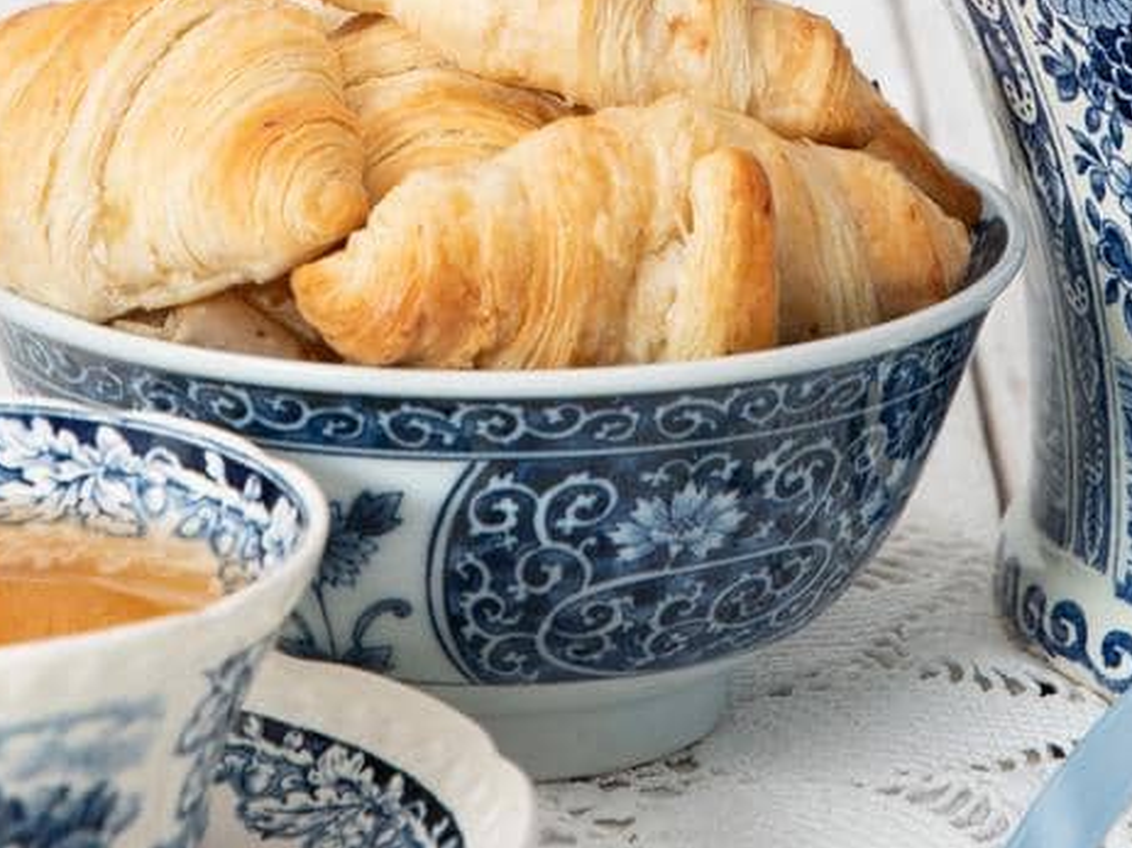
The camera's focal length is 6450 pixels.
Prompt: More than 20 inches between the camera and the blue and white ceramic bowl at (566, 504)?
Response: yes

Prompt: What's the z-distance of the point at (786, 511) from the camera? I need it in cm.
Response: 87.7

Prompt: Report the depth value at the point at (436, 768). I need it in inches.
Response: 33.3

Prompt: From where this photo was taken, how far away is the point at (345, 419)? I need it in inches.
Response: 33.8

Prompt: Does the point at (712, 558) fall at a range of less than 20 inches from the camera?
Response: no

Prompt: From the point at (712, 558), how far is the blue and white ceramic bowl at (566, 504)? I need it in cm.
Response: 2.4

